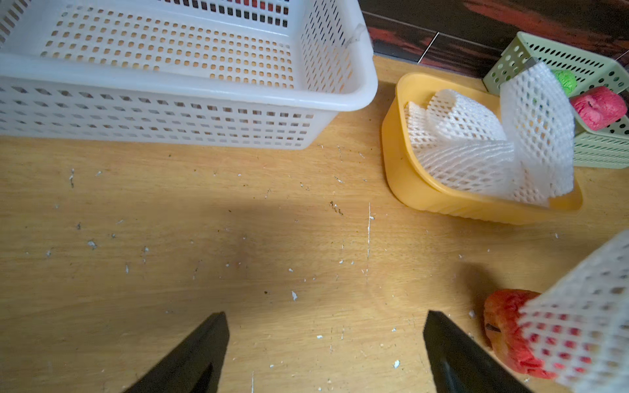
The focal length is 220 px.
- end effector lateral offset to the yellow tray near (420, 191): right 4.1 in
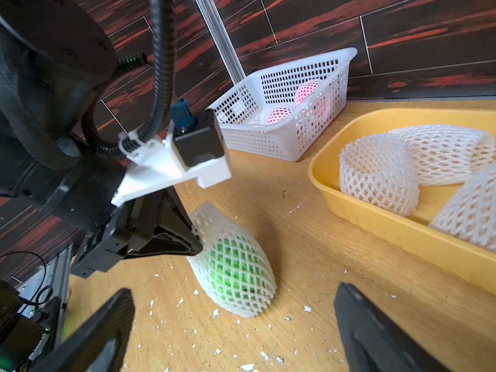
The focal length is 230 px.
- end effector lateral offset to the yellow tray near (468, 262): right 7.1 in
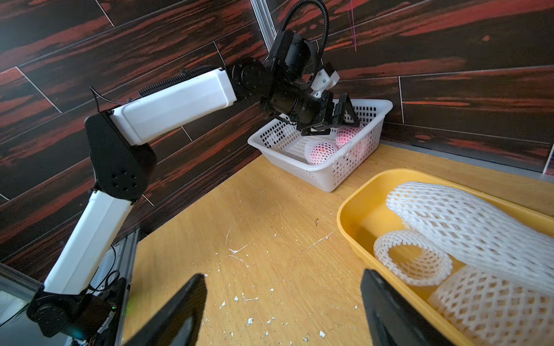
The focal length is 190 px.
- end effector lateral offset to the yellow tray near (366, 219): right 6.1 in
